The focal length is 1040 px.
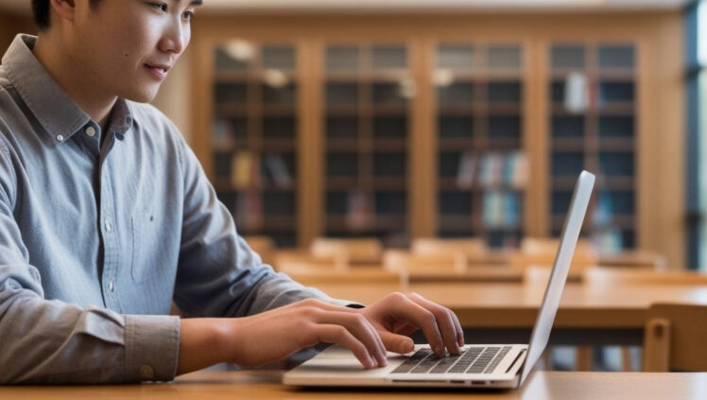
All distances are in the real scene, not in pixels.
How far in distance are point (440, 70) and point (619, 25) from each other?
62.5 inches

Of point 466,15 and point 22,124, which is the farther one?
point 466,15

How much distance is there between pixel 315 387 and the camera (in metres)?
1.07

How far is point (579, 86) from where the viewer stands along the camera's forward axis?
904 centimetres

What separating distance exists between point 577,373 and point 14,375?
621 millimetres

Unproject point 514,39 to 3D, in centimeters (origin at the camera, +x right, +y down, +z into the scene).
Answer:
(141, -141, 915)

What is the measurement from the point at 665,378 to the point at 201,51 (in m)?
8.48

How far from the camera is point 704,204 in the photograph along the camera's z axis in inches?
340

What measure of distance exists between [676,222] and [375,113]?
281 cm

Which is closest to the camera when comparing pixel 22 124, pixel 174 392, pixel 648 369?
pixel 174 392

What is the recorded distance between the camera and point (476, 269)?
5020 mm

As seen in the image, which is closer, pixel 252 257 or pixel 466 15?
pixel 252 257

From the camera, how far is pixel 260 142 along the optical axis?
934 centimetres

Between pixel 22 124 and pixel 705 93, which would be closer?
pixel 22 124

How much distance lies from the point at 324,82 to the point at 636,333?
7.02 meters

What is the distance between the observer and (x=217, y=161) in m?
9.37

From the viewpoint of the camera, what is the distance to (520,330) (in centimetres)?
248

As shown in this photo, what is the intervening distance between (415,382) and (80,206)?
588mm

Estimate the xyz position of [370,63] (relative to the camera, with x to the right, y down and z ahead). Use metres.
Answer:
(0.15, -1.21, 9.30)

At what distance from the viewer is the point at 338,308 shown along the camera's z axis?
1118 millimetres

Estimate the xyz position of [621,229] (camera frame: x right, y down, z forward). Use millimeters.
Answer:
(2372, 260, 9195)

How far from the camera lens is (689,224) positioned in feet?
29.4

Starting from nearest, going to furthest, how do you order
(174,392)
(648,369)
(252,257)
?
(174,392) < (252,257) < (648,369)
